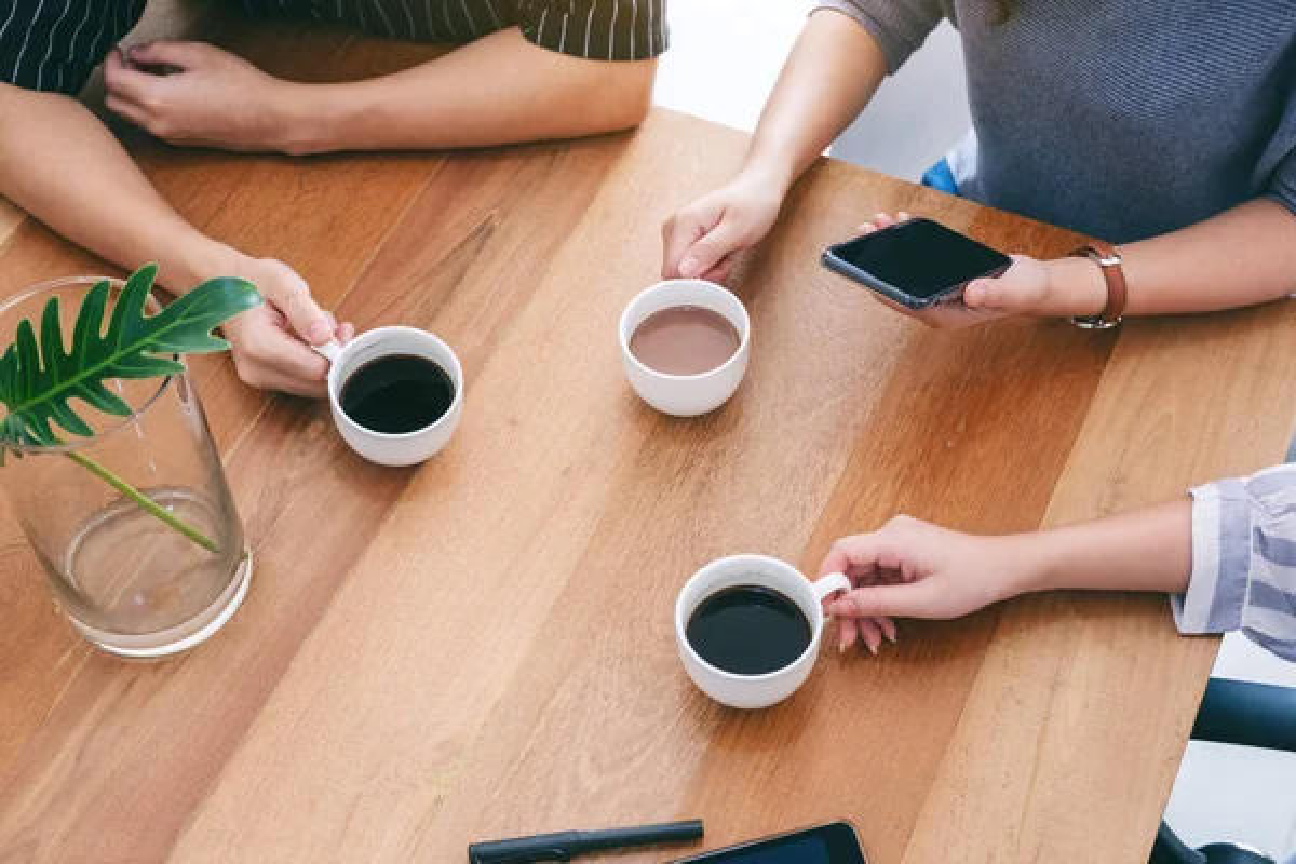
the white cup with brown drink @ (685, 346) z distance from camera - 139 cm
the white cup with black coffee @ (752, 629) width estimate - 9 cm
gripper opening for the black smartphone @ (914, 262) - 6 cm
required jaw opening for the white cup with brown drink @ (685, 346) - 8 cm
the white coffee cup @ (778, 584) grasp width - 9 cm
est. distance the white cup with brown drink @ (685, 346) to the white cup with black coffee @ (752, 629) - 22 cm
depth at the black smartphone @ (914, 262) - 139 cm
